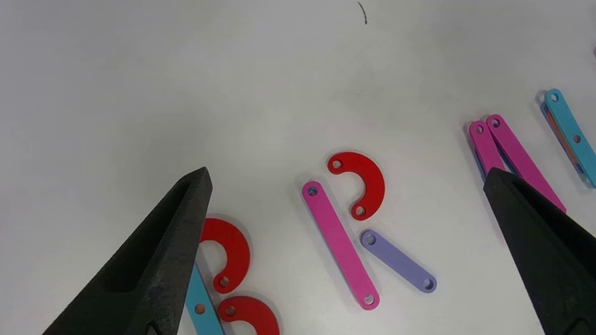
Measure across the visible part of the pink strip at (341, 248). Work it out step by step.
True span ≈ 13.2 cm
Edges: (307, 182), (373, 309)
Span in pixels = √((373 - 307)² + (309 - 182)²) = 143 px
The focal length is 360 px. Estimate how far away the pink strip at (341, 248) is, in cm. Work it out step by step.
Depth = focal length × true span / span in pixels = 360 × 13.2 / 143 = 33.2 cm
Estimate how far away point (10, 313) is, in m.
0.301
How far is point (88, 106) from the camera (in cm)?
33.1
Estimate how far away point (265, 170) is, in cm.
34.2
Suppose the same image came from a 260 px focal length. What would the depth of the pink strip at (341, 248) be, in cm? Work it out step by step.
Depth = focal length × true span / span in pixels = 260 × 13.2 / 143 = 24.0 cm
